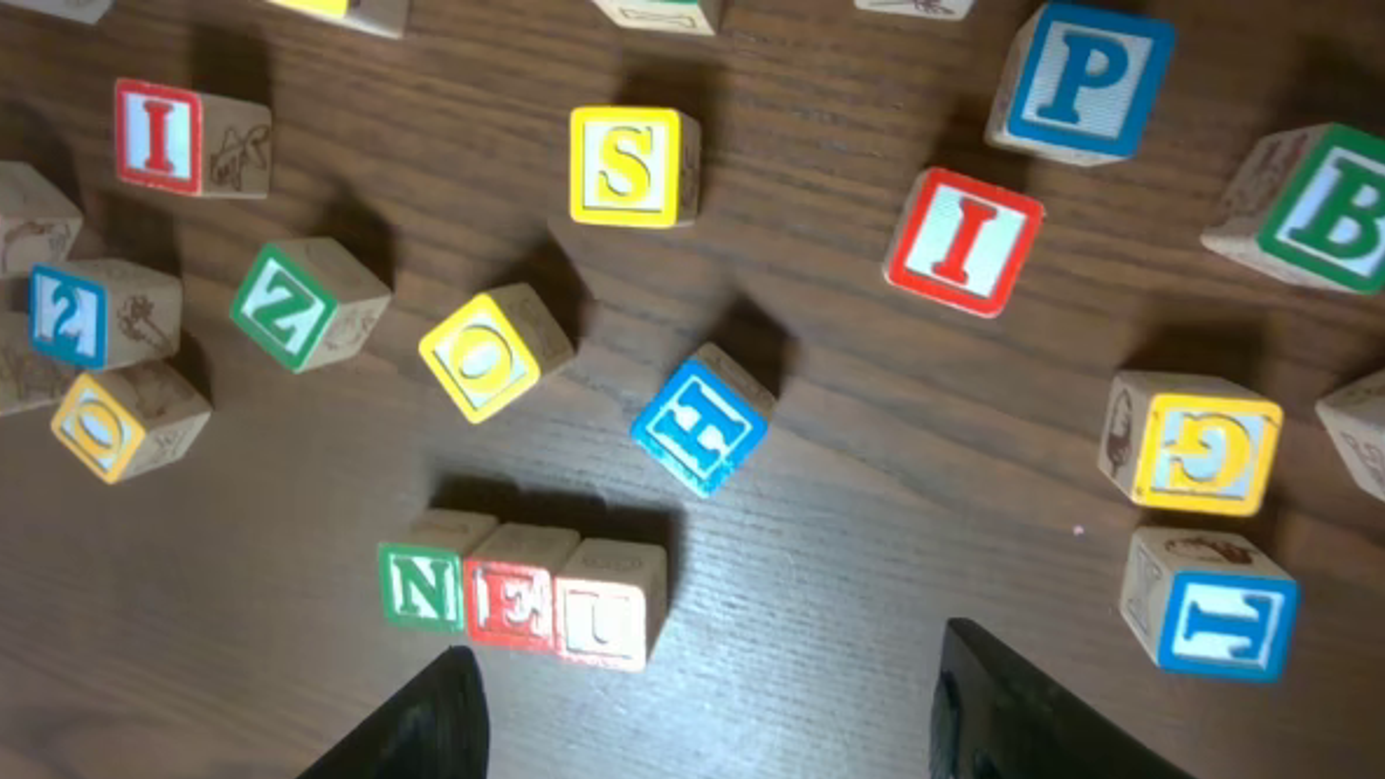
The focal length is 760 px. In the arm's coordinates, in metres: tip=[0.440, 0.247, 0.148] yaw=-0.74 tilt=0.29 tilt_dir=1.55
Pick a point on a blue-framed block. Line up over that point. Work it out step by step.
Blue-framed block: at (700, 431)
Spot straight below the gripper: (787, 430)
Error right in the image ≈ -0.022 m
Error up in the image ≈ 0.005 m
Image right, in the arm's axes = (cos(yaw), sin(yaw)) = (cos(-0.74), sin(-0.74)) = (0.738, -0.674)
Image up, in the arm's axes = (-sin(yaw), cos(yaw)) = (0.674, 0.738)
Move = error right × image right + error up × image up = -0.022 × (0.738, -0.674) + 0.005 × (0.674, 0.738) = (-0.013, 0.019) m
Target = tip + move = (0.440, 0.247) + (-0.013, 0.019) = (0.427, 0.266) m
Length of the move = √((-0.013)² + 0.019²) = 0.023 m
Already lined up (within 0.02 m)? 0.023 ≥ 0.02, so no
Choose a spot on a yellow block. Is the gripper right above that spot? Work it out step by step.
Yellow block: at (628, 139)
Spot straight below the gripper: (787, 430)
Error right in the image ≈ -0.041 m
Error up in the image ≈ 0.084 m
Image right, in the arm's axes = (cos(yaw), sin(yaw)) = (cos(-0.74), sin(-0.74)) = (0.738, -0.674)
Image up, in the arm's axes = (-sin(yaw), cos(yaw)) = (0.674, 0.738)
Move = error right × image right + error up × image up = -0.041 × (0.738, -0.674) + 0.084 × (0.674, 0.738) = (0.026, 0.090) m
Target = tip + move = (0.440, 0.247) + (0.026, 0.090) = (0.466, 0.337) m
Length of the move = √(0.026² + 0.090²) = 0.094 m
Lined up (within 0.02 m)? 0.094 ≥ 0.02, so no
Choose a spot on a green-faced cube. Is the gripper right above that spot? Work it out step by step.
Green-faced cube: at (1334, 197)
Spot straight below the gripper: (787, 430)
Error right in the image ≈ 0.124 m
Error up in the image ≈ 0.069 m
Image right, in the arm's axes = (cos(yaw), sin(yaw)) = (cos(-0.74), sin(-0.74)) = (0.738, -0.674)
Image up, in the arm's axes = (-sin(yaw), cos(yaw)) = (0.674, 0.738)
Move = error right × image right + error up × image up = 0.124 × (0.738, -0.674) + 0.069 × (0.674, 0.738) = (0.138, -0.033) m
Target = tip + move = (0.440, 0.247) + (0.138, -0.033) = (0.578, 0.214) m
Length of the move = √(0.138² + (-0.033)²) = 0.142 m
Lined up (within 0.02 m)? 0.142 ≥ 0.02, so no
